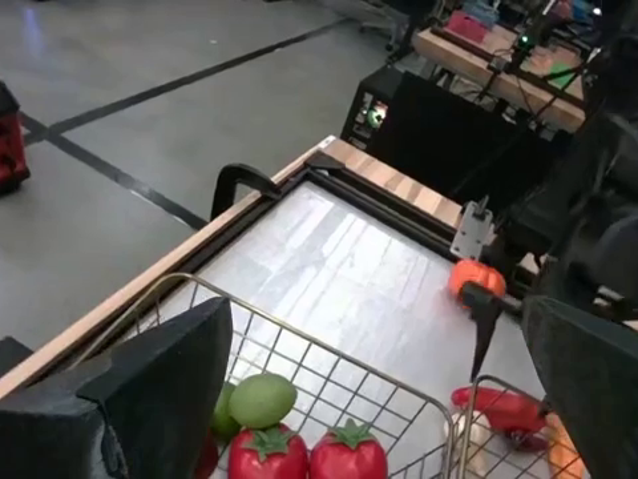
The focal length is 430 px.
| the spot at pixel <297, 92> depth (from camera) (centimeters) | 303.2 |
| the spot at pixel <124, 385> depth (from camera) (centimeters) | 6.5 |
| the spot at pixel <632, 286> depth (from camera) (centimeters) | 35.1 |
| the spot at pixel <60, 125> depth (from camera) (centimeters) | 200.8 |
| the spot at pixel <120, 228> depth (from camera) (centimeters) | 167.9 |
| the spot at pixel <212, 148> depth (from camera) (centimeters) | 223.8 |
